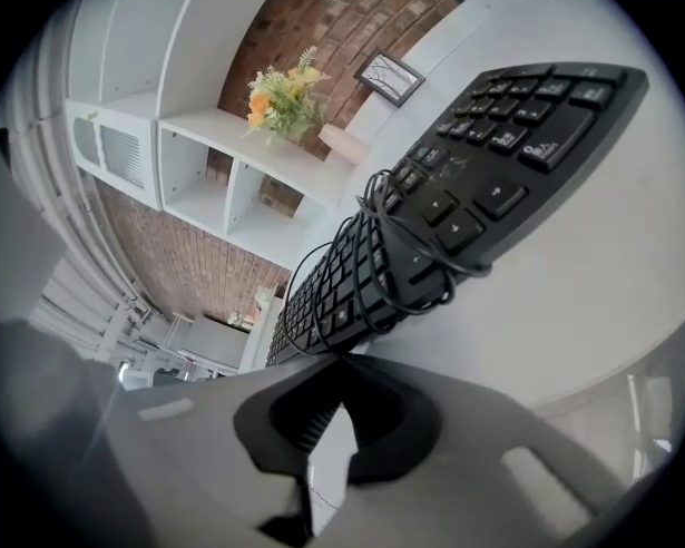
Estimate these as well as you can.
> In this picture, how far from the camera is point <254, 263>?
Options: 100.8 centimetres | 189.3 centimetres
100.8 centimetres
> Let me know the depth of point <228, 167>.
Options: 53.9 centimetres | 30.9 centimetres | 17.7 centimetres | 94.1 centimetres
53.9 centimetres
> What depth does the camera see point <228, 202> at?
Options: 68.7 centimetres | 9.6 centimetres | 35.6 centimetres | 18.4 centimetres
35.6 centimetres
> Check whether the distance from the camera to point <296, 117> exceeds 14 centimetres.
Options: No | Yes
Yes
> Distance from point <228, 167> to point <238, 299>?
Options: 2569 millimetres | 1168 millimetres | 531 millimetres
1168 millimetres
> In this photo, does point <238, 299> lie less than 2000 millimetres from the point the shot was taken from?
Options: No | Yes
Yes
